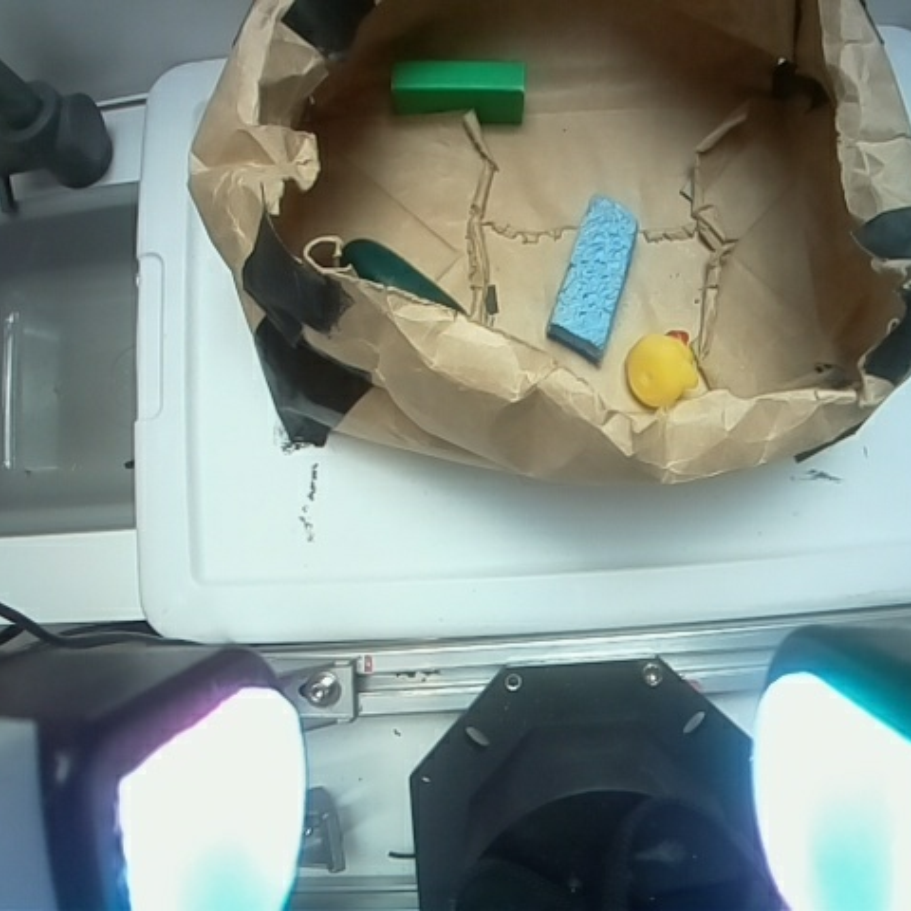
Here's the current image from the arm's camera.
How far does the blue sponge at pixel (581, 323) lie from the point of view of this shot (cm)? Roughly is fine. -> about 28 centimeters
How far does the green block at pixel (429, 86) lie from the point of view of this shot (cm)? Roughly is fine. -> about 28 centimeters
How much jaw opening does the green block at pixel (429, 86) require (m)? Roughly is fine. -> about 0.02 meters
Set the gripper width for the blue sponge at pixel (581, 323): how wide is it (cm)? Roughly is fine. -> about 3 centimeters
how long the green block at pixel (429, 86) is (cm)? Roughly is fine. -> about 6 centimeters
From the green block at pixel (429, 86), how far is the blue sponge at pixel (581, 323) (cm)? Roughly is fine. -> about 13 centimeters
